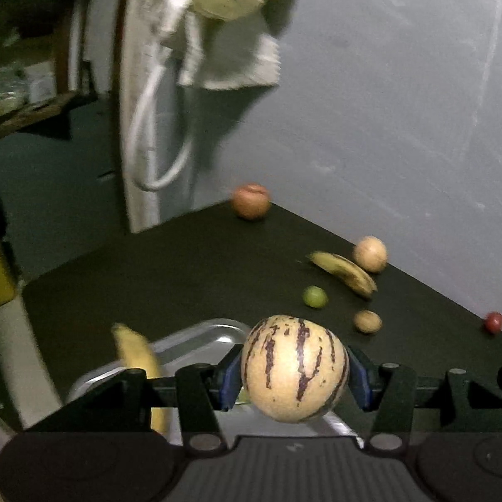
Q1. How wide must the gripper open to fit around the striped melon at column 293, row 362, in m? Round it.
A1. 0.05 meters

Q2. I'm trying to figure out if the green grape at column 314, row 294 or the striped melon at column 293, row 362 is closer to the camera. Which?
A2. The striped melon

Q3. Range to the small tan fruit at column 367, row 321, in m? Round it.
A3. 0.35 meters

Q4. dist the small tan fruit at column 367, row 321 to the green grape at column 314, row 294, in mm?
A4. 72 millimeters

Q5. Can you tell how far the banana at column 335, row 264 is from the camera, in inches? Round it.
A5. 17 inches

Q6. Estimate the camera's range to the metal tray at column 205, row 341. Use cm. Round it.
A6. 31 centimeters

